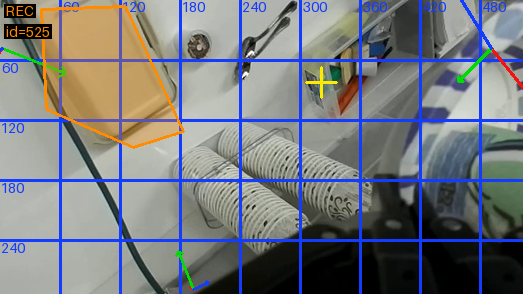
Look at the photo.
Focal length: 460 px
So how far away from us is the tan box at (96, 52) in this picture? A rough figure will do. 610 mm
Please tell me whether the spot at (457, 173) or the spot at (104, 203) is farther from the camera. The spot at (104, 203)
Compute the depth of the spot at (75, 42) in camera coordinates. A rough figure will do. 591 mm
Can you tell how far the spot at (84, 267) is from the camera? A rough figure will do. 805 mm
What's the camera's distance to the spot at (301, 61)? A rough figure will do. 941 mm
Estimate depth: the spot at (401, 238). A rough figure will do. 117 mm
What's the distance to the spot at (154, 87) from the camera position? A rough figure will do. 683 mm
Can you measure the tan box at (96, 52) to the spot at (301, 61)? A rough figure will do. 445 mm
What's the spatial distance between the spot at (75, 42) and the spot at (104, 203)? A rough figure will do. 295 mm
